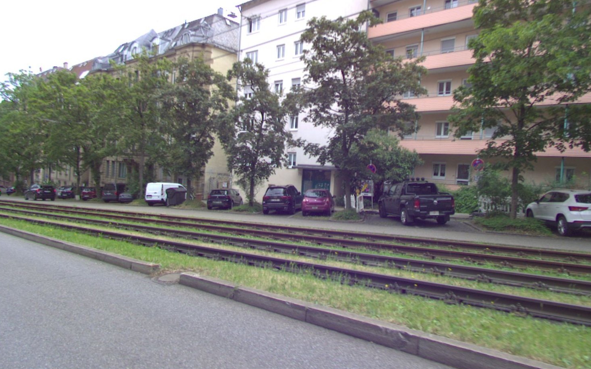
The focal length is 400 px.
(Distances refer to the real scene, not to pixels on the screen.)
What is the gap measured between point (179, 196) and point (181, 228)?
56.9 ft

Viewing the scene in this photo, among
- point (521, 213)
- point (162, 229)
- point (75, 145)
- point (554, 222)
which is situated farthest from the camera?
point (75, 145)

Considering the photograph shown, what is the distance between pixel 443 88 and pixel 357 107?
468 inches

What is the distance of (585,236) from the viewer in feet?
42.7

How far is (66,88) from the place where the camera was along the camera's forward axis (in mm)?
40685

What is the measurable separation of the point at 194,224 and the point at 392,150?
14422 millimetres

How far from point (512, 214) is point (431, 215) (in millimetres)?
2996

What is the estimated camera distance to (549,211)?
15.0 meters

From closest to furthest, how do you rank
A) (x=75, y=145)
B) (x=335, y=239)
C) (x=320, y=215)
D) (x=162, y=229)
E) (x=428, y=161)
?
(x=335, y=239) < (x=162, y=229) < (x=320, y=215) < (x=428, y=161) < (x=75, y=145)

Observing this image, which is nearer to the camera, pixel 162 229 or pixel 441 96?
pixel 162 229

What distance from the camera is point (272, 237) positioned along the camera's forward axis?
35.9ft

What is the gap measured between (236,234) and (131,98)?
77.2 feet

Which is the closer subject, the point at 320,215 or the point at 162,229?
the point at 162,229

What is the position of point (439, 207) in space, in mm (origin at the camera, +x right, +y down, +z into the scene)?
(6024, 946, 16744)

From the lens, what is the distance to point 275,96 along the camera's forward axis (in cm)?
2356

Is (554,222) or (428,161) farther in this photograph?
(428,161)

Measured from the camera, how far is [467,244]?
924 centimetres

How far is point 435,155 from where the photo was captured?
90.1 feet

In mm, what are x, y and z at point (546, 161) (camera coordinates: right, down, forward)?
(14582, -1284, 23163)

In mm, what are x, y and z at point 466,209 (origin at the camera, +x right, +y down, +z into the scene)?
(9250, 1339, 21652)

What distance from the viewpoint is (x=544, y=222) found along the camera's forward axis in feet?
46.9

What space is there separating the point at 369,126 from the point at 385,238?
287 inches

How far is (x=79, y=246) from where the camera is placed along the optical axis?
30.0ft
